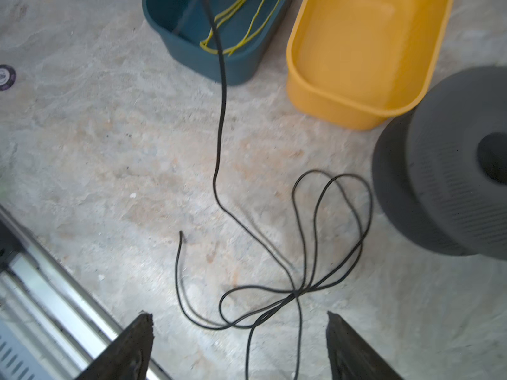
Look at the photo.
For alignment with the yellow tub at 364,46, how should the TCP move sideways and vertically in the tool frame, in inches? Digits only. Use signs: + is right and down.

[7.5, -5.5]

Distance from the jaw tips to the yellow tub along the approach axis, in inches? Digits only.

12.3

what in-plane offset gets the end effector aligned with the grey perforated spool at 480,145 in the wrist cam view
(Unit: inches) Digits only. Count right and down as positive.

[10.4, -1.5]

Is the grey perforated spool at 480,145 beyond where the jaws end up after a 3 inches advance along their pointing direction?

yes

